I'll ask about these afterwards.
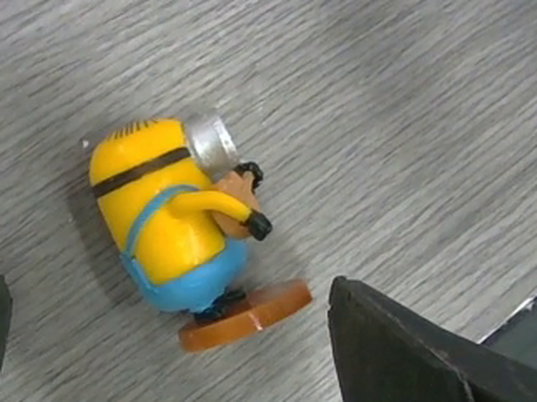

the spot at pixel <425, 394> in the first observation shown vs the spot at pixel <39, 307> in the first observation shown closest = The spot at pixel <425, 394> in the first observation shown
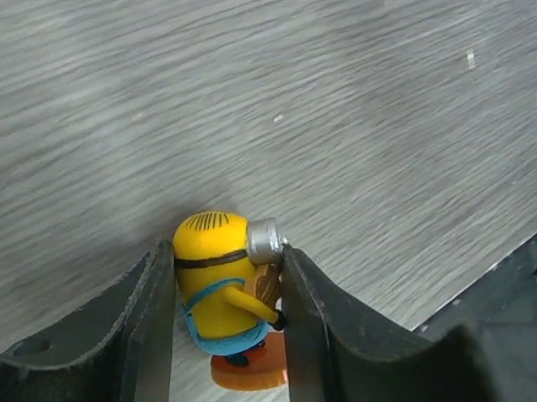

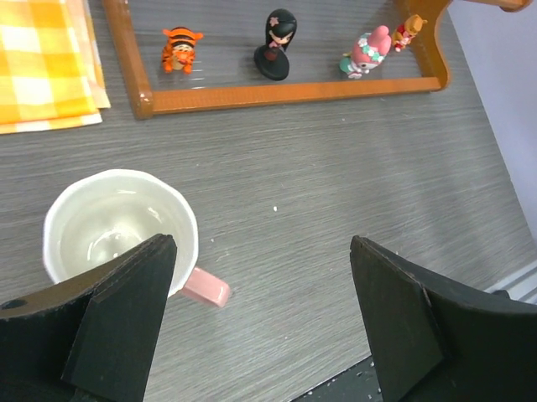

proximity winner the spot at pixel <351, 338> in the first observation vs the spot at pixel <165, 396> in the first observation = The spot at pixel <351, 338> in the first observation
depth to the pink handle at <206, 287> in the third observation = 211 mm
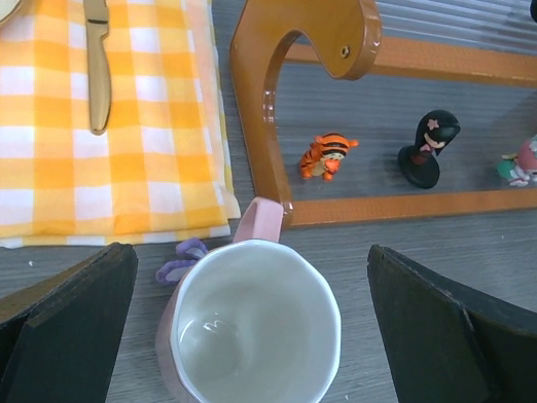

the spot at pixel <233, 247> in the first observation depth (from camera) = 141 mm
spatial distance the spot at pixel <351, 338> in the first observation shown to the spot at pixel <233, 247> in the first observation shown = 31 mm
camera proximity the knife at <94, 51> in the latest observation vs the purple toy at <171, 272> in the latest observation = The purple toy
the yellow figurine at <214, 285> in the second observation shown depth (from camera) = 136 mm
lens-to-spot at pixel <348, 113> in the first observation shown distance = 181 mm
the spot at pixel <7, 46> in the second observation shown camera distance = 134 mm
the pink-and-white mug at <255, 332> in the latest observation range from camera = 265 mm
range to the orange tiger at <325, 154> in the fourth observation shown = 306 mm
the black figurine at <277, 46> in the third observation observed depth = 364 mm
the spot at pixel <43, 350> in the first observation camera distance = 149 mm
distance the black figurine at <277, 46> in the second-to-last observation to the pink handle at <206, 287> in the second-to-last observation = 279 mm
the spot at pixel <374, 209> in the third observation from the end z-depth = 201 mm
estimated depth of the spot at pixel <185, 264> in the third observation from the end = 138 mm
